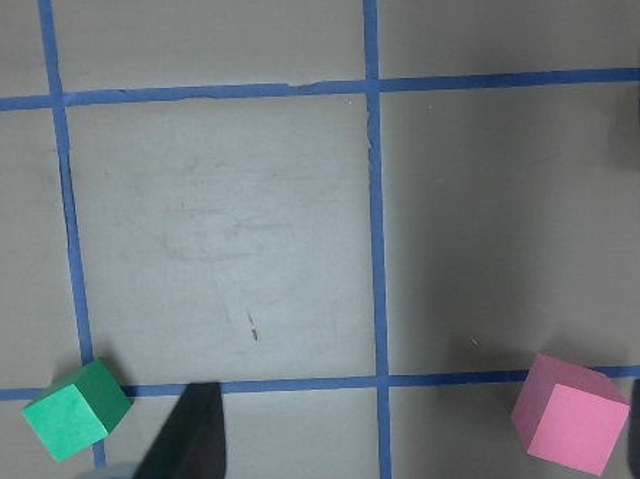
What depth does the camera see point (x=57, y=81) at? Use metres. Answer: Point (x=57, y=81) sits about 0.521 m away.
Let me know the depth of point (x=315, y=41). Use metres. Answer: About 0.499 m.
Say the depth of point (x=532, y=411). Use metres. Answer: I'd say 0.500 m.
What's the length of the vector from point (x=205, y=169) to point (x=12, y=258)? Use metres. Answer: It comes to 0.171 m.
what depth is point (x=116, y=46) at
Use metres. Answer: Depth: 0.512 m.
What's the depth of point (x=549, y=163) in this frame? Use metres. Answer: The camera is 0.503 m from point (x=549, y=163).
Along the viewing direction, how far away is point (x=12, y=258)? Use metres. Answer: About 0.552 m.
